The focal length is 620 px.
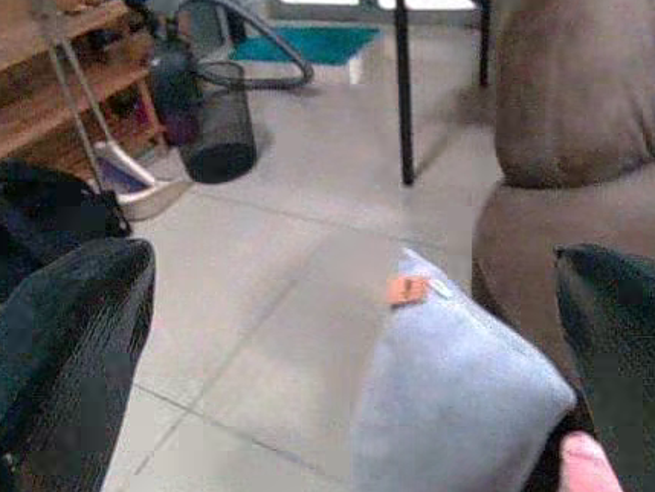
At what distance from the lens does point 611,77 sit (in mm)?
726

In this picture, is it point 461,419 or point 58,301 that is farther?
point 461,419

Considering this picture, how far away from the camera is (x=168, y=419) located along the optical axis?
3.362ft

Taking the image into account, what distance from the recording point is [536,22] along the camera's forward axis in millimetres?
712

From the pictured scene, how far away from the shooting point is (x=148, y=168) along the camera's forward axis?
1643 mm

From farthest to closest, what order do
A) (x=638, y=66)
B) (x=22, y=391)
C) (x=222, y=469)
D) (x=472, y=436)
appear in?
1. (x=222, y=469)
2. (x=638, y=66)
3. (x=472, y=436)
4. (x=22, y=391)

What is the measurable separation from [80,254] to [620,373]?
0.078 metres

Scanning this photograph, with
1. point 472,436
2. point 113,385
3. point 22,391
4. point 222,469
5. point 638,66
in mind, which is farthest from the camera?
point 222,469

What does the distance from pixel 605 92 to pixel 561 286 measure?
2.331 ft

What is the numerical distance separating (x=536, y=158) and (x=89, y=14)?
43.98 inches

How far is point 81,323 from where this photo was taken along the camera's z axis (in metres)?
0.073

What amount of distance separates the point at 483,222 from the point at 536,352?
23.4cm

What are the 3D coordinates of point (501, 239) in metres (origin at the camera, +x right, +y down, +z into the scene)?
(0.205, -0.008, 0.738)

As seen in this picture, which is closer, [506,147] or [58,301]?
[58,301]

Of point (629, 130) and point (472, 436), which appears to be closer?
point (472, 436)

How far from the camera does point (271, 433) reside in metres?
0.984

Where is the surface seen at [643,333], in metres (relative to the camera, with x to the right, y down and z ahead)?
(0.040, 0.011, 0.081)

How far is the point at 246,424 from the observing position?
1.002 metres

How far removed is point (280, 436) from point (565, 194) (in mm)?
552

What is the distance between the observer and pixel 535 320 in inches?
25.15

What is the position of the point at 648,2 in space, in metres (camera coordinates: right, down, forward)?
(0.376, -0.286, 0.720)

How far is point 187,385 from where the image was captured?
3.524 feet
